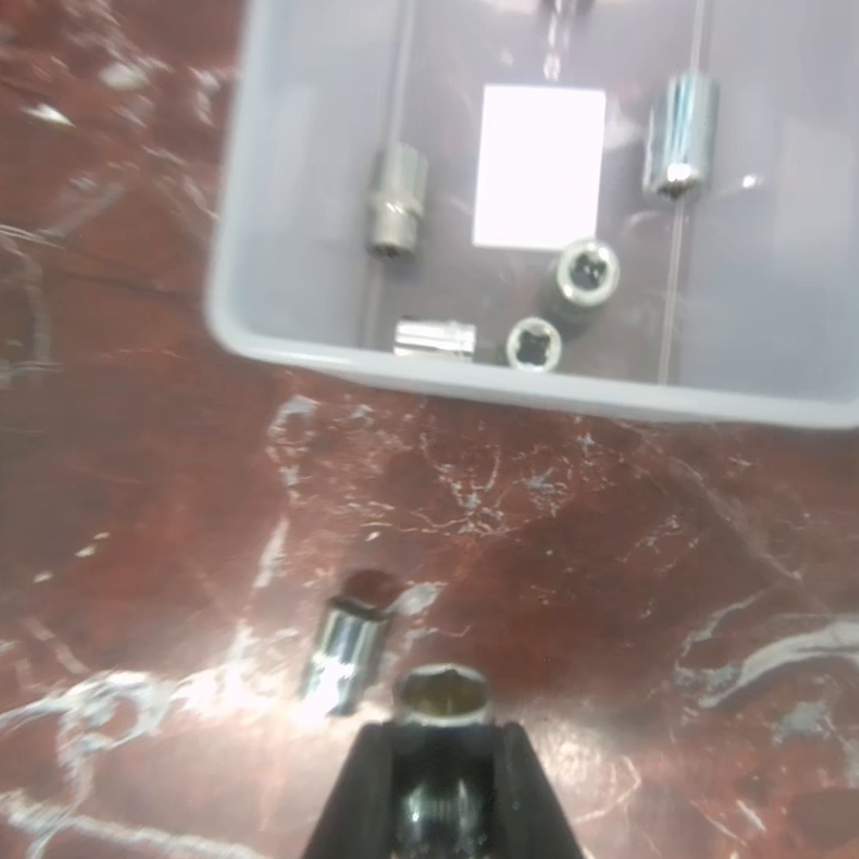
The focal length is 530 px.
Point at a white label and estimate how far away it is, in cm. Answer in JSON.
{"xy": [540, 122], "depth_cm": 15.7}
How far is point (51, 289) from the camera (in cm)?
16.7
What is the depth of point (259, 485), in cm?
15.9
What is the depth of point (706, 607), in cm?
14.9
